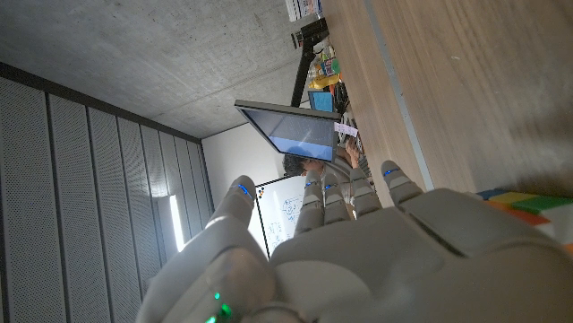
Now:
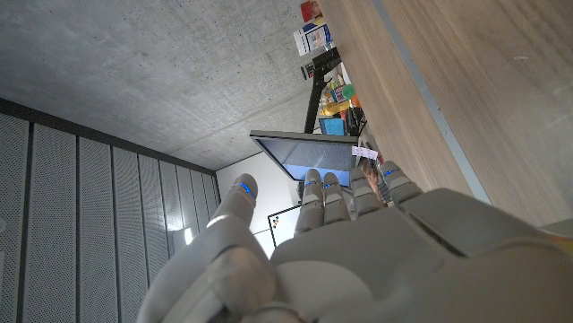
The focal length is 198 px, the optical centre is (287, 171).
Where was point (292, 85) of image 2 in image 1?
[282, 53]
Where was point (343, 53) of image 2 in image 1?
[330, 25]
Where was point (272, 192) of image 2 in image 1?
[258, 163]
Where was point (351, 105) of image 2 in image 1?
[340, 80]
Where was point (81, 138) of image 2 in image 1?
[51, 96]
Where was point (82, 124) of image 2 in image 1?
[51, 79]
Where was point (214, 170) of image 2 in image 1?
[199, 138]
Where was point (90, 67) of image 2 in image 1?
[55, 14]
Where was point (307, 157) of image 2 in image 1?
[292, 131]
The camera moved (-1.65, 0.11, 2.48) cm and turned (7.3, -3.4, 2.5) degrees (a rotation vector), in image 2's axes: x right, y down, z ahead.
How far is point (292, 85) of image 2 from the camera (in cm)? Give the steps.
In image 1: (282, 53)
Lens distortion: small, but non-square pixels can throw off triangulation
Depth by eye ≈ 155.4 cm
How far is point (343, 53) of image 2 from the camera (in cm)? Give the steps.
In image 1: (330, 25)
Lens distortion: small, but non-square pixels can throw off triangulation
Depth by eye ≈ 51.9 cm
